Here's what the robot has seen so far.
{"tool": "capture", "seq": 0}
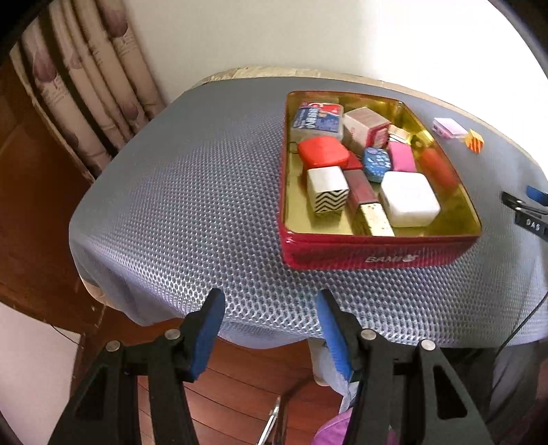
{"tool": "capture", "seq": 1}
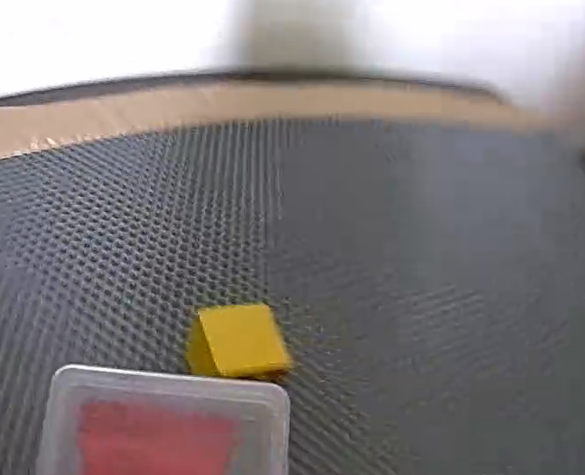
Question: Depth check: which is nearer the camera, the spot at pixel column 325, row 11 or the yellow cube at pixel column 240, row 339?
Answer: yellow cube at pixel column 240, row 339

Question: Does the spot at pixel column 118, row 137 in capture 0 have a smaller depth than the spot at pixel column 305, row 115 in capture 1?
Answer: no

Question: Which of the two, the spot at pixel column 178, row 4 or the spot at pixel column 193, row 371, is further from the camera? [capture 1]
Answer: spot at pixel column 178, row 4

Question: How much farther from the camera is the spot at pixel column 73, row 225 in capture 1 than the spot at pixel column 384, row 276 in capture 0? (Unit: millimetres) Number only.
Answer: 103

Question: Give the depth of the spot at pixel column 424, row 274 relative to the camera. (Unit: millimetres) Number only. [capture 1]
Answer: 310

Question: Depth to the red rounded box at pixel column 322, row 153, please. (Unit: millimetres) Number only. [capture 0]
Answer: 191

